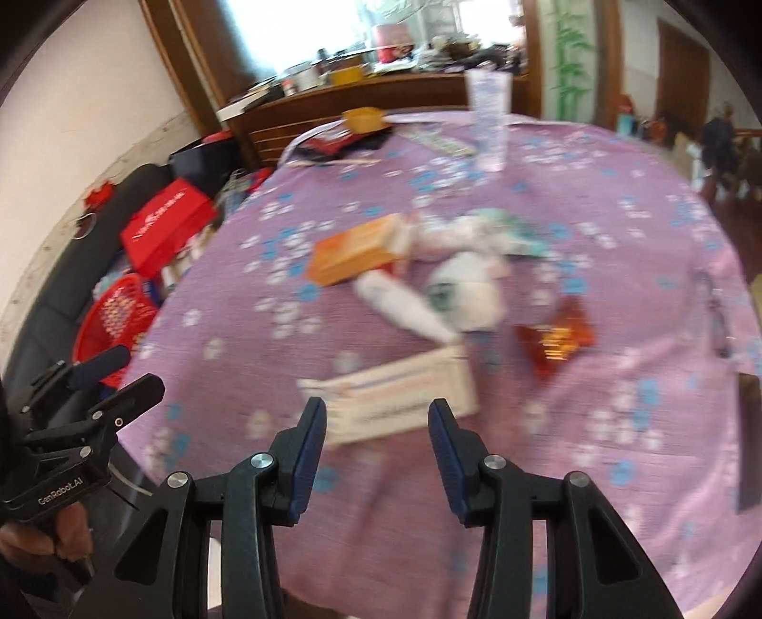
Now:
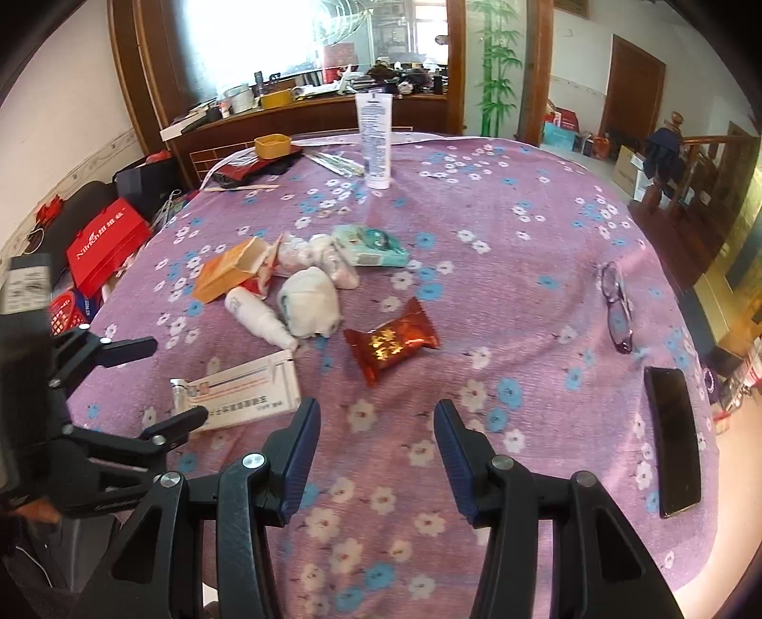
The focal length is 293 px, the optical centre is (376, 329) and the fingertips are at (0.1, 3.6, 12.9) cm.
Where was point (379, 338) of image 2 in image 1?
[551, 335]
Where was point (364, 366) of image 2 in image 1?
[538, 365]
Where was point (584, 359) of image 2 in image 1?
[698, 362]
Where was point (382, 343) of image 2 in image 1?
[555, 341]
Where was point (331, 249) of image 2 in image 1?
[480, 234]
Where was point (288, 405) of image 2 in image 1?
[465, 409]
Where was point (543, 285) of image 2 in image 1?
[661, 286]
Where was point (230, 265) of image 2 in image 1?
[371, 245]
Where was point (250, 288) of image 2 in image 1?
[392, 272]
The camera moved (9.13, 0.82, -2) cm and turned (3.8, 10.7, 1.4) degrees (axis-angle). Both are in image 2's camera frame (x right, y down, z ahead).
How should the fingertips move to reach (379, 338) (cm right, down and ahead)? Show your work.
Same point in image 1: (551, 335)
Lens distortion: too large to triangulate
Depth by eye ≈ 22.6 cm
Right of the camera = (x − centre x) × depth / focal length = (379 − 376) × 22.6 / 293 = 0.2 cm
Down from the camera = (y − centre y) × depth / focal length = (338 − 329) × 22.6 / 293 = 0.7 cm
From the fingertips = (right, down, depth) − fingertips = (0.2, 0.7, 22.6) − (0.1, 3.6, 12.9) = (0.1, -2.9, 9.7) cm
Is that point where the fingertips would close? no
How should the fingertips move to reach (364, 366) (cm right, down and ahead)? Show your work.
Same point in image 1: (538, 365)
Lens distortion: too large to triangulate
Depth by eye ≈ 22.8 cm
Right of the camera = (x − centre x) × depth / focal length = (364 − 376) × 22.8 / 293 = -0.9 cm
Down from the camera = (y − centre y) × depth / focal length = (366 − 329) × 22.8 / 293 = 2.9 cm
From the fingertips = (right, down, depth) − fingertips = (-0.9, 2.9, 22.8) − (0.1, 3.6, 12.9) = (-1.0, -0.7, 9.9) cm
Is that point where the fingertips would close? no
